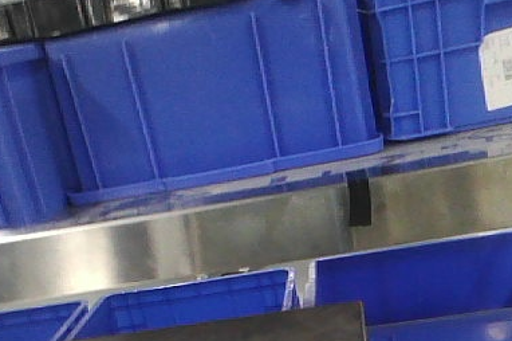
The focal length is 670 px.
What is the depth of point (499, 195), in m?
0.526
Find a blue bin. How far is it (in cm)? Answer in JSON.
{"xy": [243, 89], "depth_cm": 63.9}
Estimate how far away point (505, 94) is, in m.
0.637
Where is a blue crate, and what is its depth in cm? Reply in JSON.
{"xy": [484, 318], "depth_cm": 104.4}
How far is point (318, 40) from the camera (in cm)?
61.5
